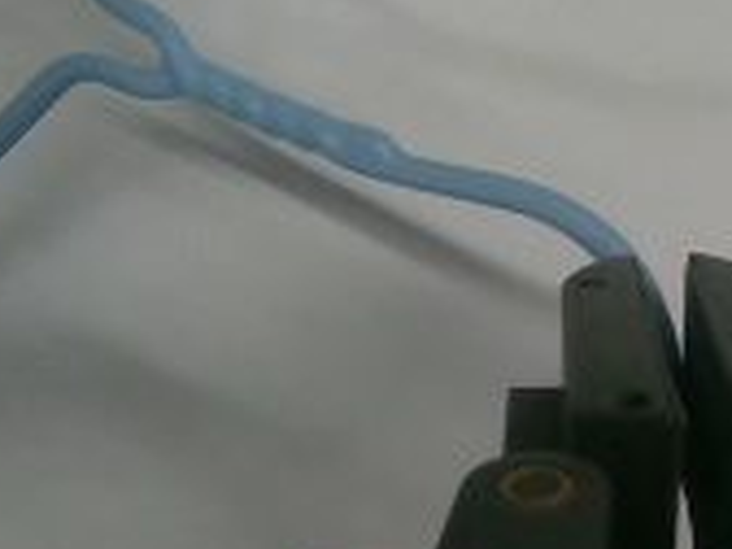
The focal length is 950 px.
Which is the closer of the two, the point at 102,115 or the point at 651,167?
the point at 651,167

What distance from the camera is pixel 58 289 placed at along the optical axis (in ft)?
0.582

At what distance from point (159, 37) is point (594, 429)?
0.123 m

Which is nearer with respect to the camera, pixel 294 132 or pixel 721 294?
pixel 721 294

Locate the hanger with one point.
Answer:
[307, 119]

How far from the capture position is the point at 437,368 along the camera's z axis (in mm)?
163

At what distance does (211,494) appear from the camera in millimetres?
172

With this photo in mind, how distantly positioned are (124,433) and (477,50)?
90 millimetres

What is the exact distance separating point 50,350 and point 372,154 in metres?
0.065

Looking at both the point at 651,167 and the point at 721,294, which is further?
the point at 651,167

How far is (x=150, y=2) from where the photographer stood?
173 millimetres

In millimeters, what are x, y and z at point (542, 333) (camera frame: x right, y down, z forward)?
(30, 10, 159)

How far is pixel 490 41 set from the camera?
0.527ft

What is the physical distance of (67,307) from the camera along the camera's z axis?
17.7 cm

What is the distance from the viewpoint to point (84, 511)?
17.7 cm

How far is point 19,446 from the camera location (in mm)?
180

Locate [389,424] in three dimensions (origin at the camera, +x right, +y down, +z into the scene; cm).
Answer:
(0.5, 2.6, 16.5)

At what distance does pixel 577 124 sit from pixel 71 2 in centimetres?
8.9
